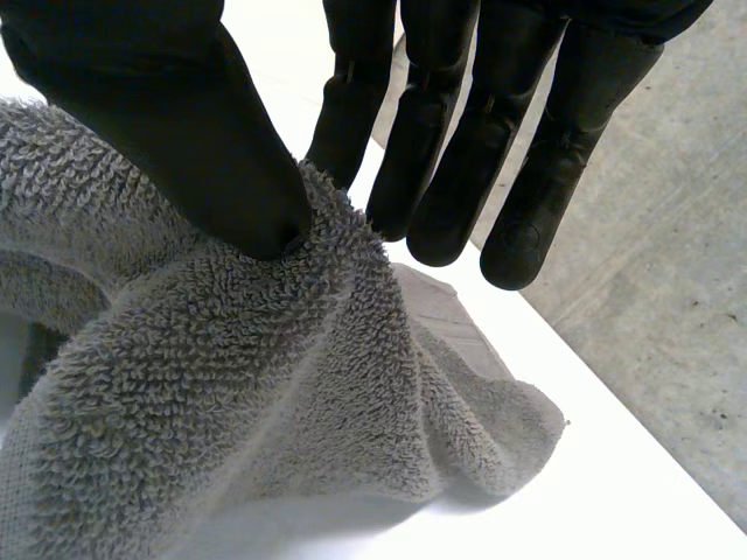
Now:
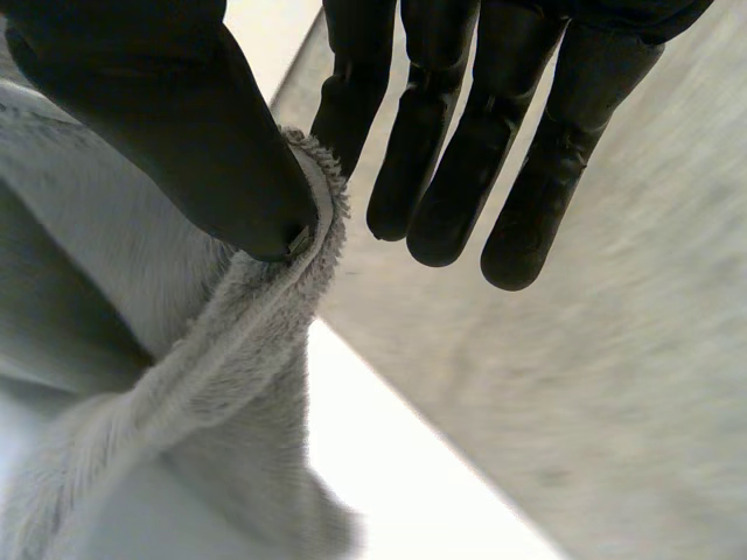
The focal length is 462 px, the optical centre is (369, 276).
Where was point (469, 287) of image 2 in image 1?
[645, 208]
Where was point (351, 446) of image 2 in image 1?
[516, 350]
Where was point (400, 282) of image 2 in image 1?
hidden
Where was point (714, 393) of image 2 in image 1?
out of view
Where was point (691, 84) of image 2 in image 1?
out of view
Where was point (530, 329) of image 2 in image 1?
[717, 258]
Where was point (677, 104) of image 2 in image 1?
out of view
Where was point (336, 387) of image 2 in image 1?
[492, 295]
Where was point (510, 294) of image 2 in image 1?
[697, 218]
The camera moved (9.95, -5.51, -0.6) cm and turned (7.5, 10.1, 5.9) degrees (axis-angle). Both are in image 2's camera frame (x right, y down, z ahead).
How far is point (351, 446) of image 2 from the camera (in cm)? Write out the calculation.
Match in image 1: (516, 350)
Lens distortion: small
With the camera's turn undone = (516, 350) rotated by (-7.5, -10.1, -5.9) degrees = (443, 398)
Disparity in x = 443 - 351 = 92 px
Pixels from centre = 443 - 369 = 74 px
Depth = (focal length * move right - pixels from centre * move ahead) / disparity = (462 * 9.95 - 74 * (-0.6)) / 92 = (4596.9 - (-44.4)) / 92 = 4641.3 / 92 = 50.4 cm
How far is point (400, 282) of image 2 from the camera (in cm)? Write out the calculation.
Match in image 1: hidden, so can't triangulate
Depth ≈ 73.2 cm
